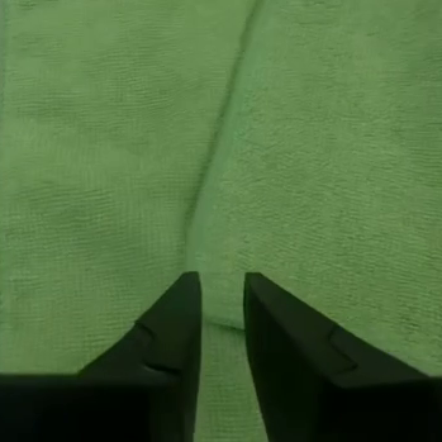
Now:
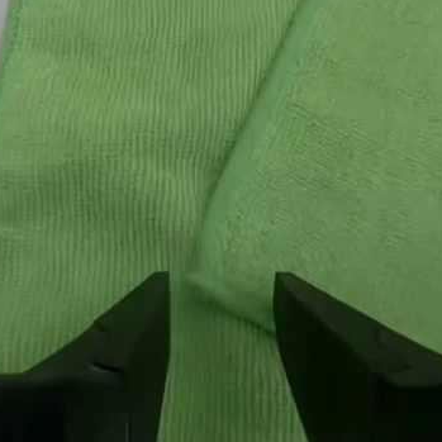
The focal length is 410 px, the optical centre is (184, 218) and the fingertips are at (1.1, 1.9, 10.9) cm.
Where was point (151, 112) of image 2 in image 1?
[126, 158]
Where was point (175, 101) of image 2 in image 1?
[145, 147]
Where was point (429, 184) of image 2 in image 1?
[372, 190]
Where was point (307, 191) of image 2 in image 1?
[270, 211]
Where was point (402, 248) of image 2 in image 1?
[355, 248]
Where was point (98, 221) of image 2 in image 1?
[95, 254]
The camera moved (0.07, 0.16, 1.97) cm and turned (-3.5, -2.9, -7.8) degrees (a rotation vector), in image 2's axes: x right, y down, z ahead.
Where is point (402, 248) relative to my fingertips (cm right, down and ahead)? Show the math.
In image 1: (355, 248)
Lens distortion: small
Without the rotation = (355, 248) rotated by (3.5, 2.9, 7.8) degrees = (375, 248)
Parallax in x = 375 - 402 = -27 px
Pixels from centre = 375 - 184 = 191 px
Depth = (focal length * move right - pixels from centre * move ahead) / parallax = (410 * 0.07 - 191 * 1.97) / (-27) = (28.7 - 376.27) / (-27) = -347.57 / (-27) = 12.9 cm
Right of the camera = (x - centre x) * depth / focal length = (402 - 184) * 12.9 / 410 = 6.9 cm
Down from the camera = (y - centre y) * depth / focal length = (248 - 218) * 12.9 / 410 = 0.9 cm
Offset = (right, down, depth) - fingertips = (6.9, 0.9, 12.9) - (1.1, 1.9, 10.9) = (5.8, -1.0, 2.0) cm
Between the fingers? no
